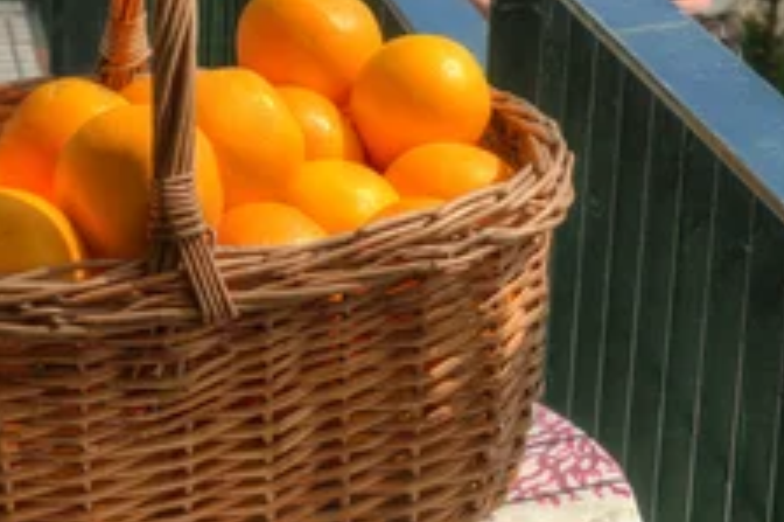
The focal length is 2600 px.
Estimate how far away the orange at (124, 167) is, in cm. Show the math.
Opposite edges: (54, 182), (222, 182)
Real size: about 11.9 cm
Size in pixels = 222 - 54 = 168 px
Distance from the camera = focal length * real size / size in pixels = 2600 * 11.9 / 168 = 184.2 cm
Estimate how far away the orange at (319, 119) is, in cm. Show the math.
Opposite edges: (278, 86), (362, 162)
Real size: about 9.3 cm
Size in pixels = sqrt((362 - 278)^2 + (162 - 86)^2) = 113 px
Distance from the camera = focal length * real size / size in pixels = 2600 * 9.3 / 113 = 214.0 cm
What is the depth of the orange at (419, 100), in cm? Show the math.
Opposite edges: (347, 101), (491, 102)
Real size: about 11.8 cm
Size in pixels = sqrt((491 - 347)^2 + (102 - 101)^2) = 144 px
Distance from the camera = focal length * real size / size in pixels = 2600 * 11.8 / 144 = 213.1 cm
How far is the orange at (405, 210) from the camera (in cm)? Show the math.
Opposite edges: (371, 219), (444, 201)
Real size: about 5.5 cm
Size in pixels = sqrt((444 - 371)^2 + (219 - 201)^2) = 75 px
Distance from the camera = focal length * real size / size in pixels = 2600 * 5.5 / 75 = 190.7 cm
